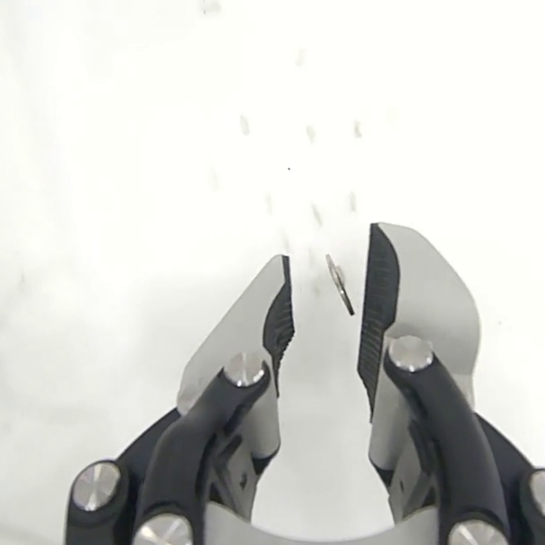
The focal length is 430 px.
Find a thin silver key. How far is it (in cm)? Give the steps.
Pixel: (338, 283)
Opposite edges: (328, 254), (353, 315)
Span in pixels = sqrt((353 - 328)**2 + (315 - 254)**2) = 66 px
Real span ~ 2.3 cm
Distance from the camera = focal length * real span / span in pixels = 430 * 2.3 / 66 = 15.0 cm
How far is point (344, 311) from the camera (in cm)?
15.1
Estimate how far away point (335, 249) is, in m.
0.152
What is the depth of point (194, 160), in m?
0.157
